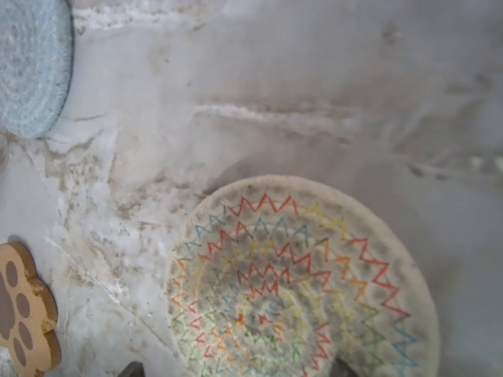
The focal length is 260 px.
Annotating this image, I draw a line starting at the gripper and ending at the blue woven round. Does it head left or right?
=> left
Scanning the camera image from right to left, does the blue woven round show up earlier than the gripper?
=> no
Between the paw-shaped coaster at x=22, y=311 and the image centre, which has the larger pixel x-coordinate, the object or the centre?
=> the centre
